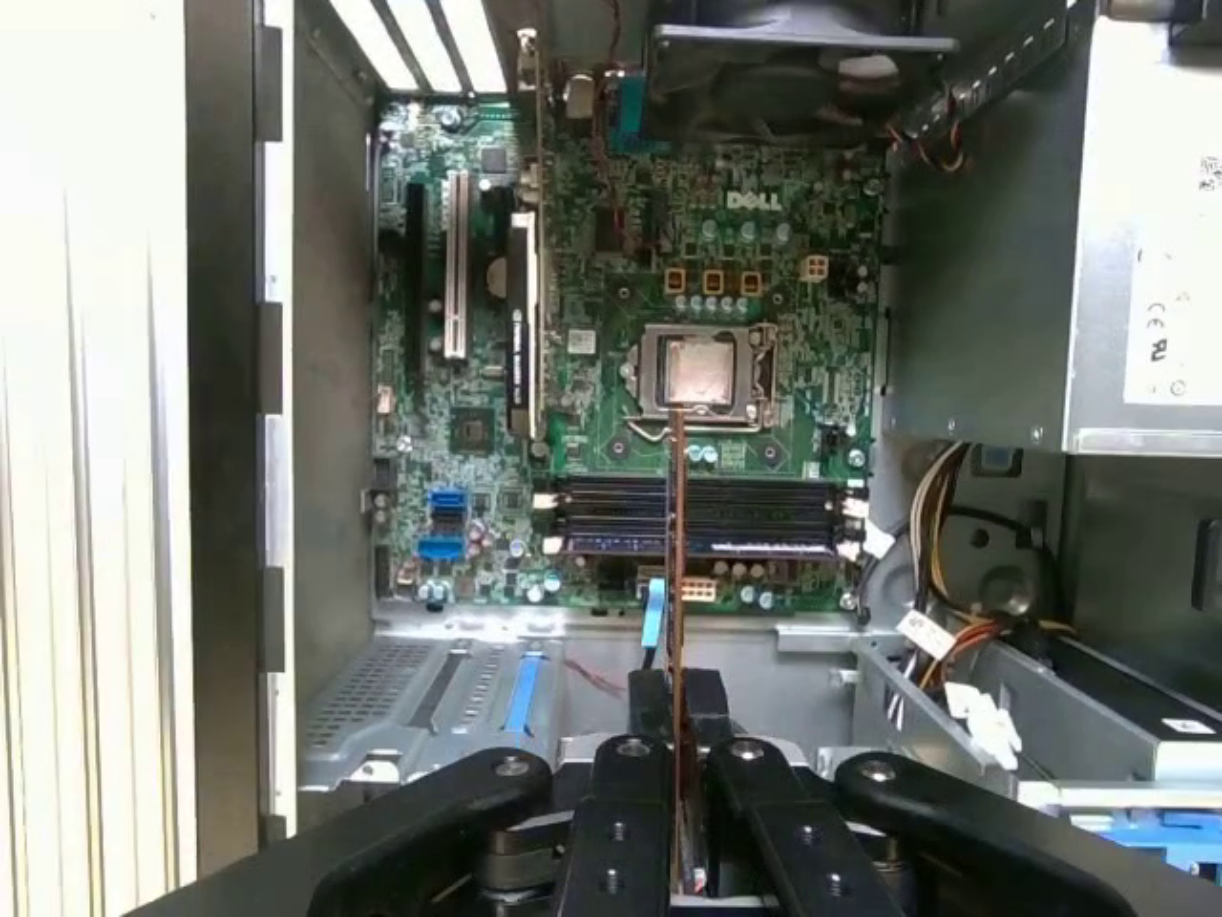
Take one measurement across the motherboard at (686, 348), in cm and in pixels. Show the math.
True span ≈ 24.5 cm
Opposite edges: (374, 338), (874, 355)
Span in the image = sqrt((874 - 374)^2 + (355 - 338)^2) = 500 px
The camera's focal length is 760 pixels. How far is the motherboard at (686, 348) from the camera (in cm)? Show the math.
Distance from the camera = focal length * true span / span in the image = 760 * 24.5 / 500 = 37.2 cm
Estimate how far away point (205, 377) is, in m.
0.213
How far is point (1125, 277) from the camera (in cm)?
22.9
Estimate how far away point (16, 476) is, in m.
0.385
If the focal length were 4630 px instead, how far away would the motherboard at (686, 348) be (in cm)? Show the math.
Distance from the camera = focal length * true span / span in the image = 4630 * 24.5 / 500 = 226.9 cm
